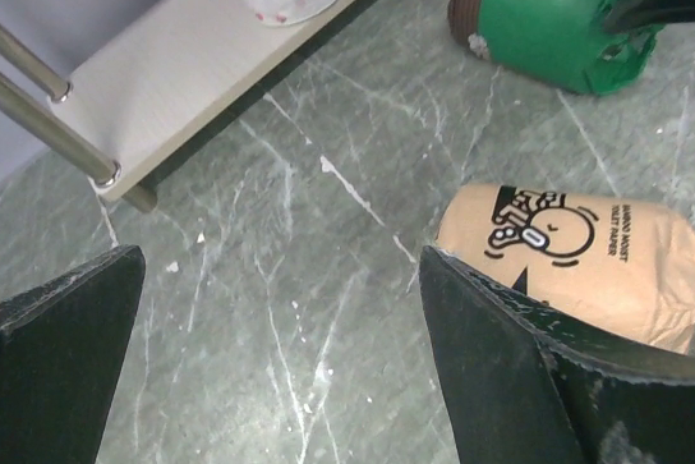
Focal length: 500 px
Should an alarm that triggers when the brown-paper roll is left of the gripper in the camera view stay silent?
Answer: Yes.
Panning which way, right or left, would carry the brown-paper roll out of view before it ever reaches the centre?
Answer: Left.
